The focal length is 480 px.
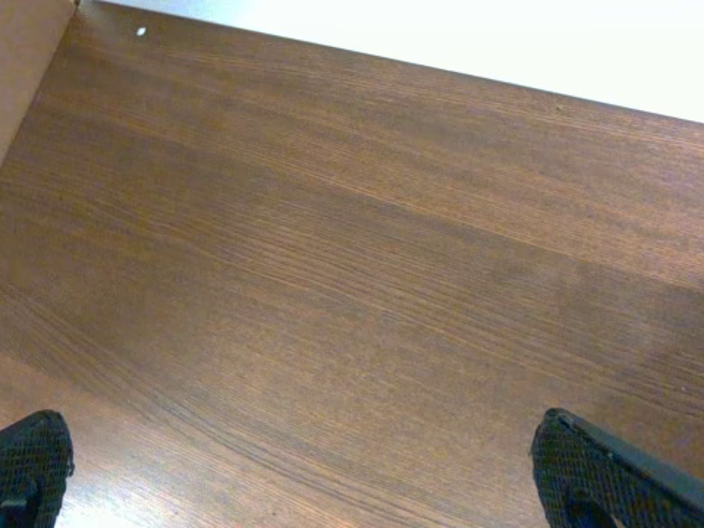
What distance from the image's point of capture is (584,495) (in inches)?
3.28

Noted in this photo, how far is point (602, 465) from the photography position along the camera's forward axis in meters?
0.078

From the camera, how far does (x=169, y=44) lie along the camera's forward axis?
1.748 feet

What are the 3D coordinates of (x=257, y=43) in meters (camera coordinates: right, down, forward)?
(-0.105, -0.244, 0.519)

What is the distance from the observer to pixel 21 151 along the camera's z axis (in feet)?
1.730

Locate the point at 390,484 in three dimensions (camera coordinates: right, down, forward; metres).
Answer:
(0.033, 0.189, 0.410)

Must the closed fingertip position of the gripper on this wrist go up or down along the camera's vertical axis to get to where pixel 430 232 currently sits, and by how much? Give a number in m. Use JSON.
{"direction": "up", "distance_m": 0.063}

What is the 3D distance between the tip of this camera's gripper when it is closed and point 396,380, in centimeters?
34.3

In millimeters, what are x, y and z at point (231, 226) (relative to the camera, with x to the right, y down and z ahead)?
(-123, -38, 476)

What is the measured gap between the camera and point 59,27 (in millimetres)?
551

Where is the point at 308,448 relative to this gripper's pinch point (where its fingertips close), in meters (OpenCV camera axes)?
(-0.029, 0.131, 0.328)

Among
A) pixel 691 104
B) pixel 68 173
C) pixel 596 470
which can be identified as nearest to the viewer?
pixel 596 470

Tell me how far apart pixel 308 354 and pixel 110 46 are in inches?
17.19

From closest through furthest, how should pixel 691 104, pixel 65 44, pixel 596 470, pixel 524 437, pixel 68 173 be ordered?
pixel 596 470 < pixel 524 437 < pixel 691 104 < pixel 68 173 < pixel 65 44

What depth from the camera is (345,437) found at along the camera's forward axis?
0.422 m

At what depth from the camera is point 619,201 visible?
1.444 feet

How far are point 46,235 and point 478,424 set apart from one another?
486mm

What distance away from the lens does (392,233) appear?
1.495ft

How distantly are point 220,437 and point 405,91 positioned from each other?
382 millimetres

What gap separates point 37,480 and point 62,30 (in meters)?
0.652

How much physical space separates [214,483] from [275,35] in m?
0.464

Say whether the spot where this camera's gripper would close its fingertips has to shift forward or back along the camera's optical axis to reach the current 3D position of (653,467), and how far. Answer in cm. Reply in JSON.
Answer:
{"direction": "back", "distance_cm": 2.2}

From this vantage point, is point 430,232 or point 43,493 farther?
point 430,232

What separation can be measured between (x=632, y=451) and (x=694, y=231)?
1.415 feet

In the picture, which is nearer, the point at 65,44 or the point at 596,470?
the point at 596,470

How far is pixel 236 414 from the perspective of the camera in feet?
1.431

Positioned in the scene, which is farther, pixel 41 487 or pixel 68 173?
pixel 68 173
